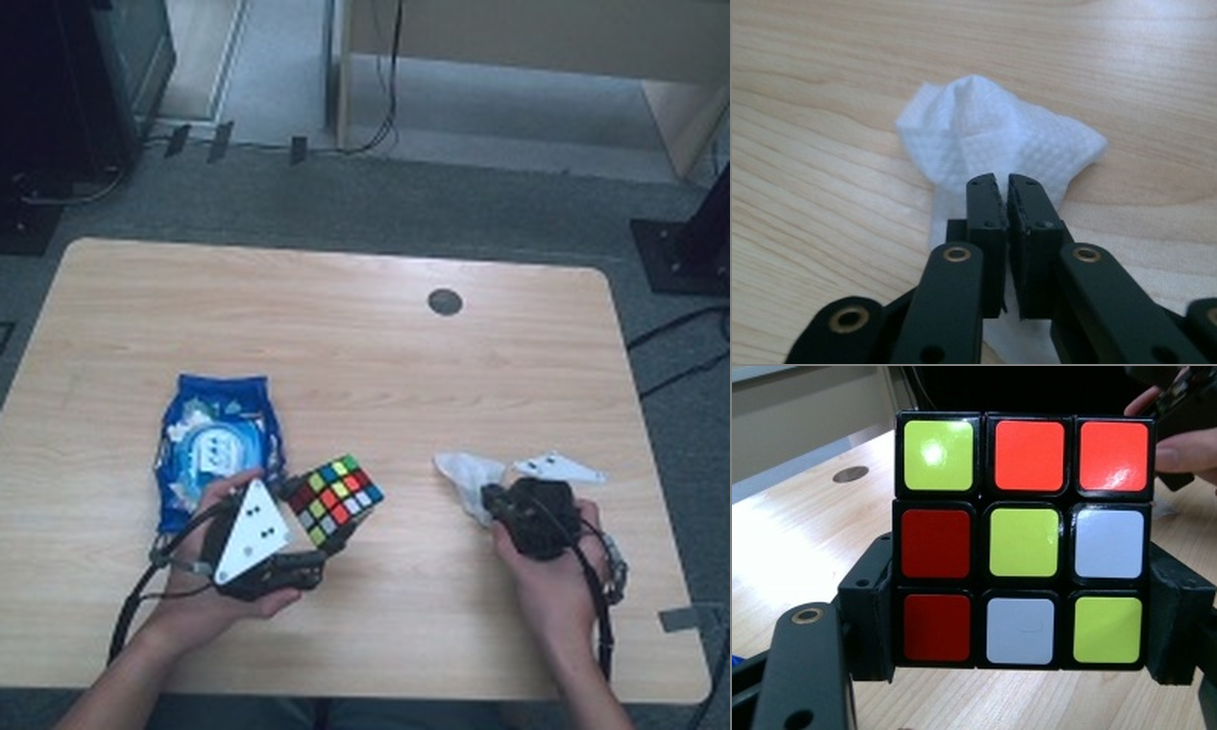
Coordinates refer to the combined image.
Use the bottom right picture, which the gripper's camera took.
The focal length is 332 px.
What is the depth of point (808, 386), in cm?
146.0
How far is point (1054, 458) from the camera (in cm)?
7.7
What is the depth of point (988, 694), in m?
0.181
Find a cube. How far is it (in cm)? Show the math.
Pixel: (1024, 542)
Opposite edges: (893, 538), (1149, 544)
Size in the image = sqrt((1149 - 893)^2 + (544 - 538)^2) = 256 px
True size: about 6.1 cm
Distance = focal length * true size / size in the image = 332 * 6.1 / 256 = 7.9 cm
